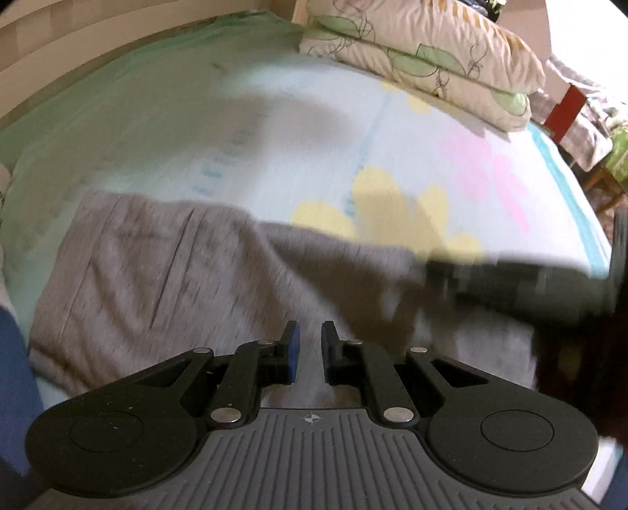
Which would the camera see as farther away: the flowered bedsheet at (275, 149) or pixel (366, 308)?
The flowered bedsheet at (275, 149).
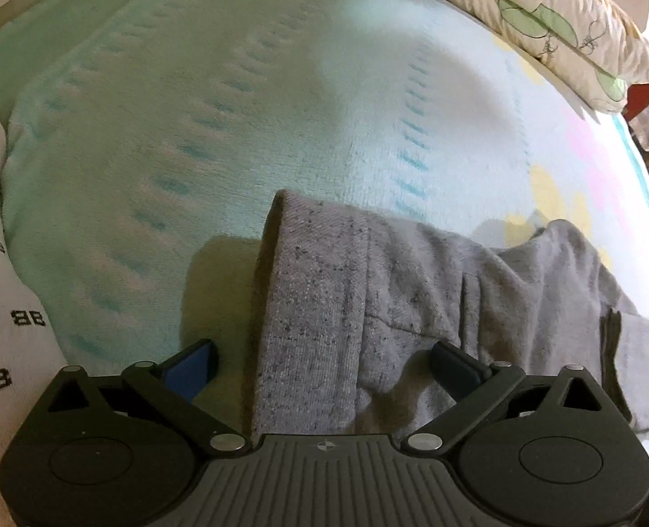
Which would the camera see as farther away: the mint blanket at (193, 124) or pixel (59, 404)?
The mint blanket at (193, 124).
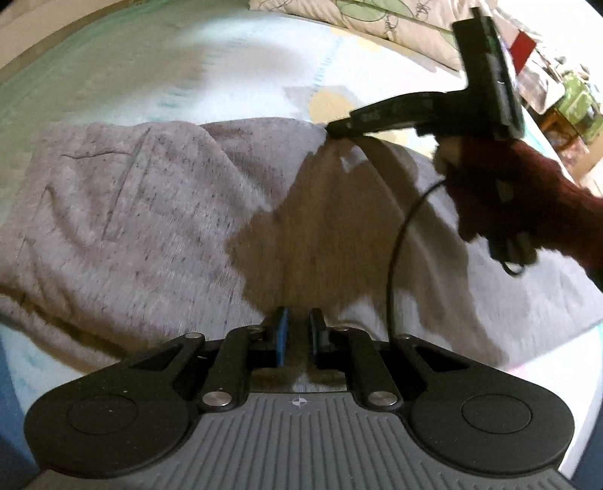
Which would the camera see as farther away: pixel (441, 305) or pixel (424, 64)?
Pixel (424, 64).
